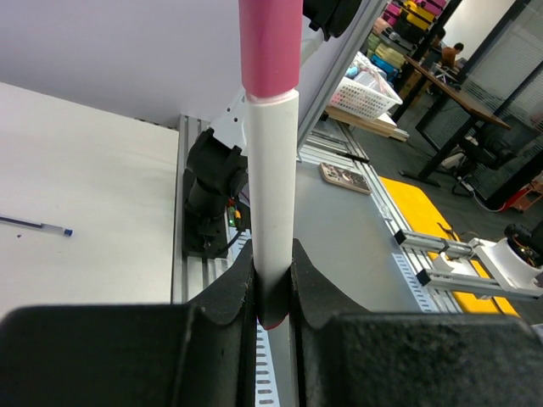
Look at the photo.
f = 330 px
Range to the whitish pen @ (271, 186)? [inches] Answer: 3.5 in
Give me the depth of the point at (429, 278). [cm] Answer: 68.4 cm
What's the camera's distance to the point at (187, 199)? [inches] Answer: 21.9 in
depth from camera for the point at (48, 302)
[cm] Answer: 36.8 cm
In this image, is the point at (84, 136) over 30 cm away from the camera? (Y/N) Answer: Y
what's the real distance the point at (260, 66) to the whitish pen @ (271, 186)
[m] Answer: 0.031 m
